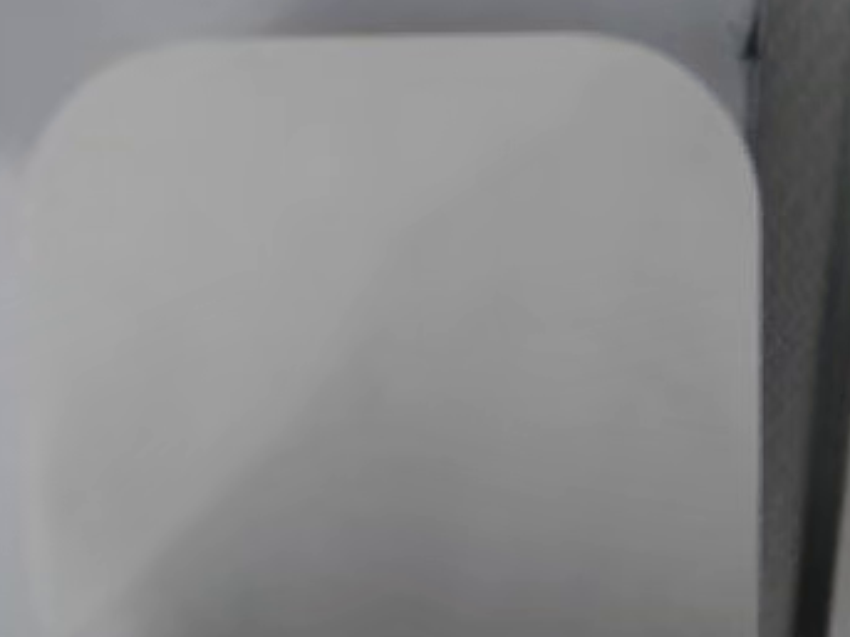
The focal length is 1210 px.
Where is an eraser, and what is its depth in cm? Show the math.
Position in the image: (387, 432)
Edges: (47, 586), (755, 579)
Apparent span = sqrt((755 - 47)**2 + (586 - 579)**2) = 708 px
True span ~ 5.9 cm
Distance = focal length * true span / apparent span = 1210 * 5.9 / 708 = 10.1 cm
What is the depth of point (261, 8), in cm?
12.3
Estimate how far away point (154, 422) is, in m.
0.10
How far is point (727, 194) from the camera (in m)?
0.10
